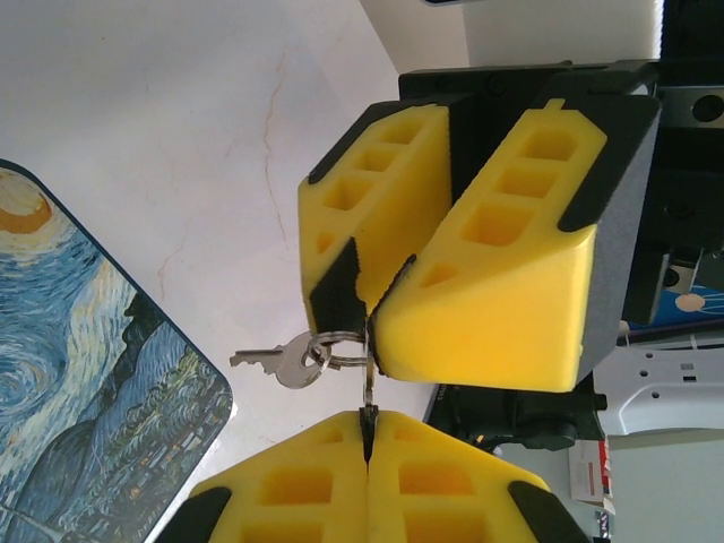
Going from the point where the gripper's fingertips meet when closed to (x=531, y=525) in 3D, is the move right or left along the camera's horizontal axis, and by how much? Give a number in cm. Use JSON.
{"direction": "right", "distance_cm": 1.9}

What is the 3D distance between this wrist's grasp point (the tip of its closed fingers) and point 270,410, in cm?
21.9

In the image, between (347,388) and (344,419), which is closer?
(344,419)

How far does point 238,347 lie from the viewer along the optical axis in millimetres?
286

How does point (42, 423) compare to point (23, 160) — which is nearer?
point (42, 423)

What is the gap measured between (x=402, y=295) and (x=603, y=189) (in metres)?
0.039

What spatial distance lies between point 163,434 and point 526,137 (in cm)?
15.9

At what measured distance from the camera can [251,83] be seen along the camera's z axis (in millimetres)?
346

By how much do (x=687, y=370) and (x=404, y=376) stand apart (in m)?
0.379

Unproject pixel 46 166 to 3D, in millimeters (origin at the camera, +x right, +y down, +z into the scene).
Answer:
(-159, -51, 221)

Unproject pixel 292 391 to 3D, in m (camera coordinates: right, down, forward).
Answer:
(-0.050, 0.086, 0.312)

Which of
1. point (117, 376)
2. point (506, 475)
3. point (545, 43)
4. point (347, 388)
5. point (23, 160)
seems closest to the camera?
point (506, 475)

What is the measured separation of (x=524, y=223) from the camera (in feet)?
0.261

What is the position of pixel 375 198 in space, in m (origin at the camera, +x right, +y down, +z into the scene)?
(0.003, -0.015, 0.096)

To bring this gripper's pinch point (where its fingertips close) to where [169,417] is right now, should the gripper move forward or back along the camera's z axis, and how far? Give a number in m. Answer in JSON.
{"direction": "forward", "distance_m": 0.075}

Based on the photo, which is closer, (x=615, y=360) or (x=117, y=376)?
(x=117, y=376)

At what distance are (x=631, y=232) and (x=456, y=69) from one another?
78 millimetres

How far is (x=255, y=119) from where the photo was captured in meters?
0.341

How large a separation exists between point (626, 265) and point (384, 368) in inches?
2.25

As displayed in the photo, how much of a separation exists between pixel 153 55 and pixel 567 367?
30.7 cm

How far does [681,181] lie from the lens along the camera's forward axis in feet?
0.365

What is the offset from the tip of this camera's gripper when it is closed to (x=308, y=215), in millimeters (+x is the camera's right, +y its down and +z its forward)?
(-14, -47, 7)

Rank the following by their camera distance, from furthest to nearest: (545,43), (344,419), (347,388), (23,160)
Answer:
(347,388), (23,160), (545,43), (344,419)

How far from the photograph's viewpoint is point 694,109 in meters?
0.108

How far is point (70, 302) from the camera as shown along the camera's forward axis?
15.0 cm

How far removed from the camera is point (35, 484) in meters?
0.133

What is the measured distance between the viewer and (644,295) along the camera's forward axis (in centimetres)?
12.1
